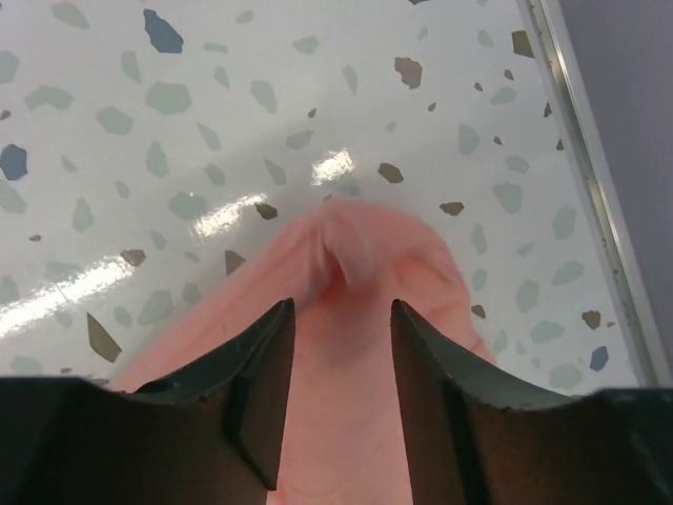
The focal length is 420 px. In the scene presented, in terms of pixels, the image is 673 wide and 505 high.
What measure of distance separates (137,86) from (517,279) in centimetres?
21.7

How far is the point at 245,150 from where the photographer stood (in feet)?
0.655

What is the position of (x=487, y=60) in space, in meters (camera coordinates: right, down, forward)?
(0.073, -0.101, 0.209)

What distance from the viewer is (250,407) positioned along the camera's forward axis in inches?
3.14

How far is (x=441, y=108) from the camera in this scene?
210 mm

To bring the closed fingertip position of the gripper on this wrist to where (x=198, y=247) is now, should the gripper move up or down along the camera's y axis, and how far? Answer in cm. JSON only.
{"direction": "up", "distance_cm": 2.3}

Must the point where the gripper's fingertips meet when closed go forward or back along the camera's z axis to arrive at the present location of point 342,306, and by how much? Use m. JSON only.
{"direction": "forward", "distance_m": 0.054}

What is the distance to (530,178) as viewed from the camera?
223 mm

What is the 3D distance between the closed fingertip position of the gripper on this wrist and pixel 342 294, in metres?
0.053

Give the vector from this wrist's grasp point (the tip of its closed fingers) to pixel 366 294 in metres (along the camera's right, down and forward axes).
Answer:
(0.012, -0.001, 0.054)

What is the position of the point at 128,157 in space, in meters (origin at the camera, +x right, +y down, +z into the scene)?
(-0.101, -0.048, 0.192)

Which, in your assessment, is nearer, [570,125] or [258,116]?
[258,116]

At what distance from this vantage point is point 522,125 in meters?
0.218

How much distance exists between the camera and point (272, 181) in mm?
204

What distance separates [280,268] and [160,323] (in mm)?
69

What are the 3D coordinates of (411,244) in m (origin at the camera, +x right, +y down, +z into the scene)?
(0.033, -0.007, 0.207)

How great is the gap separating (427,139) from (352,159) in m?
0.040

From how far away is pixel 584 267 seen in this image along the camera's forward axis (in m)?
0.237

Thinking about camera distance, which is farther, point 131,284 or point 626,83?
point 626,83

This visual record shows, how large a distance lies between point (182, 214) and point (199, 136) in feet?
0.125

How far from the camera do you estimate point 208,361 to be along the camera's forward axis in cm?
8.9

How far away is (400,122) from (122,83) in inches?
5.18

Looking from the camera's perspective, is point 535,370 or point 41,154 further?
point 535,370

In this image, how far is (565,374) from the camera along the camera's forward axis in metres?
0.247

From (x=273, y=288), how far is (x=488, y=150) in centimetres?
13.2

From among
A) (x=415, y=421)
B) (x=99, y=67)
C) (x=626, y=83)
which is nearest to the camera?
(x=415, y=421)

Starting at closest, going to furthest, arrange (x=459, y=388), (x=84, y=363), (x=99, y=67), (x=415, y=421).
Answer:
(x=459, y=388), (x=415, y=421), (x=99, y=67), (x=84, y=363)
